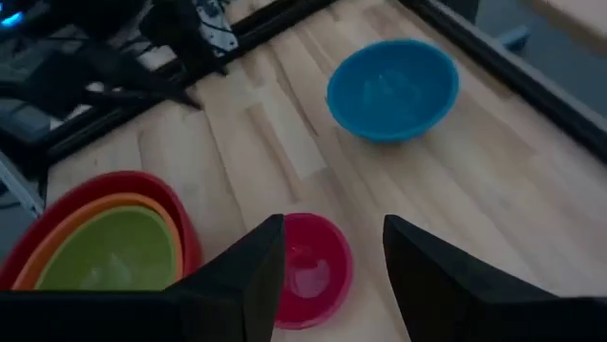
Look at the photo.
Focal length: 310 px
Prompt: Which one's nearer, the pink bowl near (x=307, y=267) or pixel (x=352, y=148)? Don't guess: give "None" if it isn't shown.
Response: the pink bowl near (x=307, y=267)

